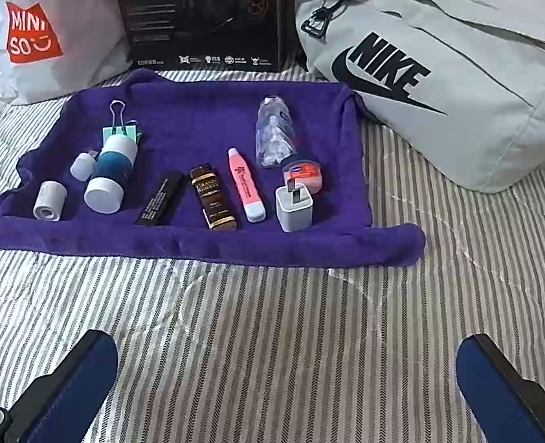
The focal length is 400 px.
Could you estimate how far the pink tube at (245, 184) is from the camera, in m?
0.354
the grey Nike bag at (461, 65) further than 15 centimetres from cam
yes
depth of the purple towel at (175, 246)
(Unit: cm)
30.5
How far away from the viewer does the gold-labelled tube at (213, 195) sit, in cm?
35.0
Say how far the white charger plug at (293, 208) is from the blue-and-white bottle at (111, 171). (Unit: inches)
6.8
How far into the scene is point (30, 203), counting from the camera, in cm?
34.5
